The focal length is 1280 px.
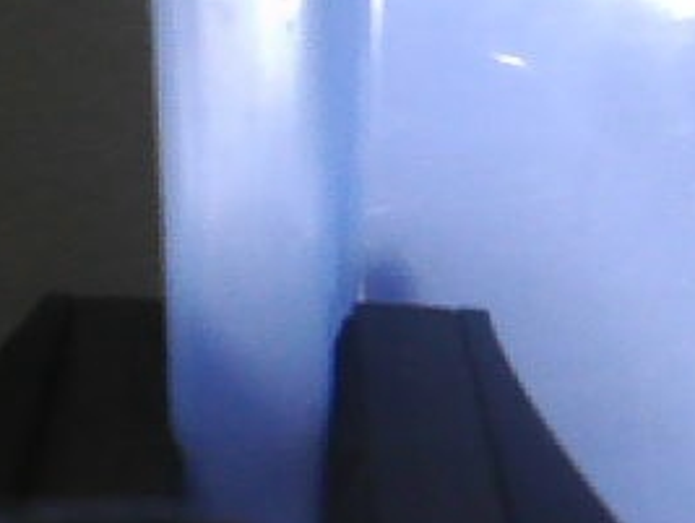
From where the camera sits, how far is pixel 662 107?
0.147 m

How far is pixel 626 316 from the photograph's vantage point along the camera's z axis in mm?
158

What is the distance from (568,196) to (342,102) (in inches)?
1.40

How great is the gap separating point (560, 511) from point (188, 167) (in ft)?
0.131

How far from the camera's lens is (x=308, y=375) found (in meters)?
0.105

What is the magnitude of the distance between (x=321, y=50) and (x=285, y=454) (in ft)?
0.109

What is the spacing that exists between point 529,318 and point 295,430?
0.196 ft

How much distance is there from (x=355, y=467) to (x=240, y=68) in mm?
33

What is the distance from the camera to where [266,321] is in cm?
10.4

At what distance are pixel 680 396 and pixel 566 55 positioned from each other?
0.148 feet

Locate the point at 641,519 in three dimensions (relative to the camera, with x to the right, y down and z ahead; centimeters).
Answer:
(3.6, 3.1, 16.9)

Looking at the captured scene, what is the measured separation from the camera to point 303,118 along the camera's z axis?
106 millimetres

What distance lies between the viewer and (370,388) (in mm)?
99

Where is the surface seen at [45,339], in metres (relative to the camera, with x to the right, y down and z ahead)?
(-0.024, 0.006, 0.102)

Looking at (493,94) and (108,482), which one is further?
(493,94)

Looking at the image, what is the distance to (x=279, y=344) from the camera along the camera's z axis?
0.104 m

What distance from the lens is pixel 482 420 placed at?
97 mm

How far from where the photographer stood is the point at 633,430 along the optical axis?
16.4 cm

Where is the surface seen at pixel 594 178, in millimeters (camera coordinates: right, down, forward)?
(28, -10, 150)
